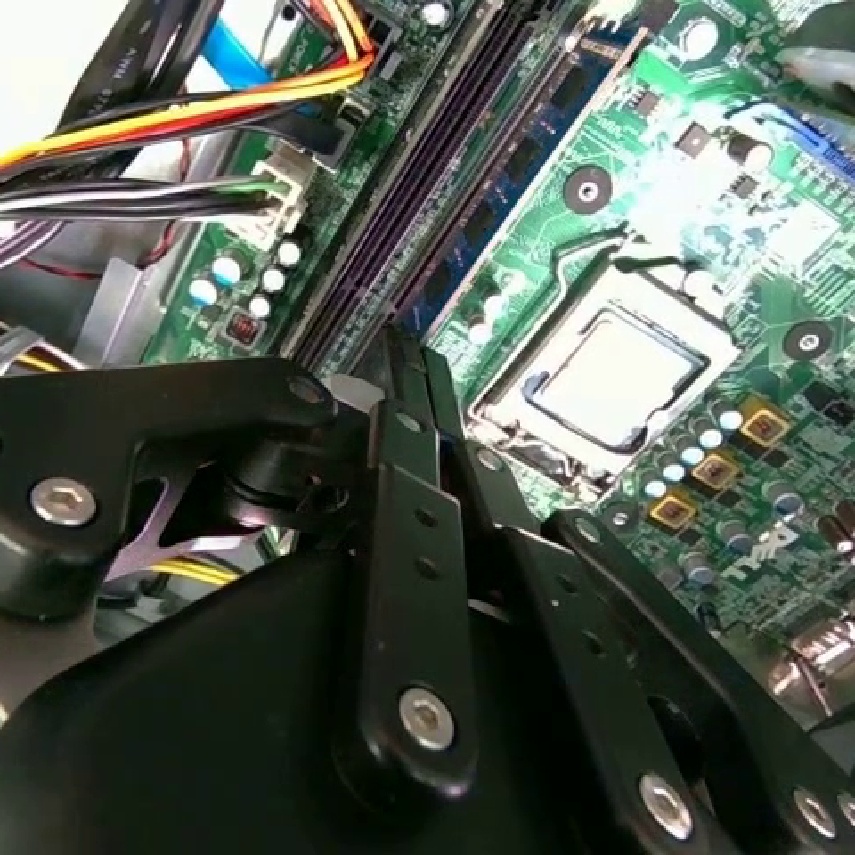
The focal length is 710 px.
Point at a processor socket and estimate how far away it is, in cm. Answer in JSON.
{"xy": [627, 355], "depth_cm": 19.3}
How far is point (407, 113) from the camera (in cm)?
16.6
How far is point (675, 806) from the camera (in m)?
0.065
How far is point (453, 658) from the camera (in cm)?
7.2
